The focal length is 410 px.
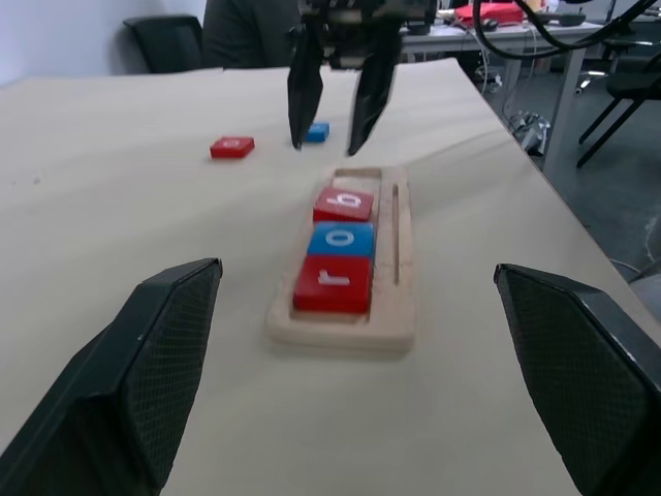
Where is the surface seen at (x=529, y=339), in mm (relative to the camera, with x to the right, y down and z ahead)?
(42, 19, 86)

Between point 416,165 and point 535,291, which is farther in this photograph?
point 416,165

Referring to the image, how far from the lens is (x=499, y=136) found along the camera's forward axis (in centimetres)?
35.8

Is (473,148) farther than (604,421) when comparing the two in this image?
Yes

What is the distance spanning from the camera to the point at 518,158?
0.313 metres

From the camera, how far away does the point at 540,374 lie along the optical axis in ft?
0.265

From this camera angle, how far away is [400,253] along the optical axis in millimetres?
192

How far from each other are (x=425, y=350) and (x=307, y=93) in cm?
16.9

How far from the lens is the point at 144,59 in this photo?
3.379ft

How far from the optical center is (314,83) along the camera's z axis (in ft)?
0.802

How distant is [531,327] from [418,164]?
0.729ft

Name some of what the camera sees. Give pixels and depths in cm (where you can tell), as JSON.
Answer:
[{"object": "loose red block", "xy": [232, 146], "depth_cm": 32.7}, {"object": "loose blue block", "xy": [316, 130]}]

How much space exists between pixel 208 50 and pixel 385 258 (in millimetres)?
963

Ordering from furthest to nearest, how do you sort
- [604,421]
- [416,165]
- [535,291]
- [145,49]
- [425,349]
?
[145,49] > [416,165] > [425,349] > [535,291] > [604,421]

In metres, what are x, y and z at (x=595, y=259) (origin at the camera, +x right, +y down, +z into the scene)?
(0.130, 0.004, 0.197)

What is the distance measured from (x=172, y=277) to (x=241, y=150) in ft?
0.862

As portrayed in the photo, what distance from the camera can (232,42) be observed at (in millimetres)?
925

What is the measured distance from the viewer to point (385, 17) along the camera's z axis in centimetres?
22.0
